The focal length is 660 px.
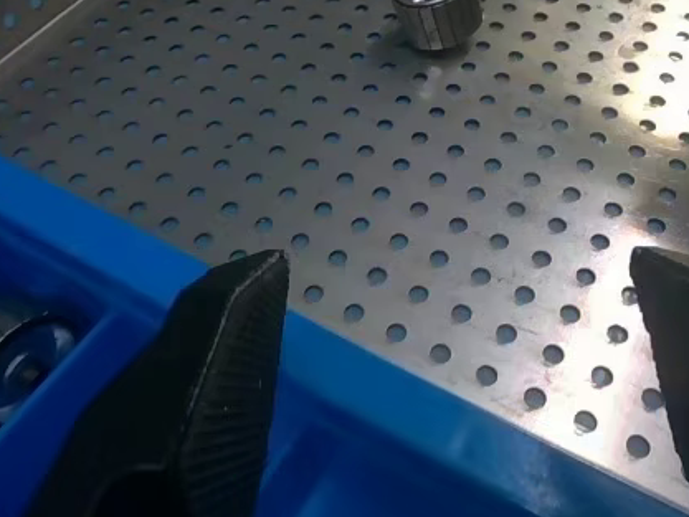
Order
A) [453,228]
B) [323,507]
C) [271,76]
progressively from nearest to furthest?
1. [323,507]
2. [453,228]
3. [271,76]

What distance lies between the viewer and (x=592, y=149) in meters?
0.232

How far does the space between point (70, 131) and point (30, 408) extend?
0.148m

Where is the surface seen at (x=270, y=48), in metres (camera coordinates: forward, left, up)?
(0.279, 0.032, 0.092)

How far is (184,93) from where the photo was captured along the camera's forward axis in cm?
26.9

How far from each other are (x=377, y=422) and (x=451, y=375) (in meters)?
0.072

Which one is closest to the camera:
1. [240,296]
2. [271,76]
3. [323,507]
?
[240,296]

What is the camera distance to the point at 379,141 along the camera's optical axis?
0.243 metres

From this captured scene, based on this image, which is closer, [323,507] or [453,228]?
[323,507]

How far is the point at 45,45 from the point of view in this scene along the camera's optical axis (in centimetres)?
29.6

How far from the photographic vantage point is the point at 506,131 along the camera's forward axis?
0.786ft

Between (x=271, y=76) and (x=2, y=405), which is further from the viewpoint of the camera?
(x=271, y=76)

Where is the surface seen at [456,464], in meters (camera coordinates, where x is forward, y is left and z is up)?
(0.117, -0.020, -0.037)

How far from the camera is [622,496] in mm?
111

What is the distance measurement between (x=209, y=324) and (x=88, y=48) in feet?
0.847

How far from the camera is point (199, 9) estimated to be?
0.984 ft

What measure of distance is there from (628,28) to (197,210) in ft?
0.650

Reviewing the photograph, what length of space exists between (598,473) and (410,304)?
9.6cm

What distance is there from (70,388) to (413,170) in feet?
0.436

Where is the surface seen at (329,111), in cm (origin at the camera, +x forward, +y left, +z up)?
(25.4, 0.6, 5.8)

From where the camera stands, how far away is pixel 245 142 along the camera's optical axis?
0.826 ft

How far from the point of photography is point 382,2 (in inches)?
11.41
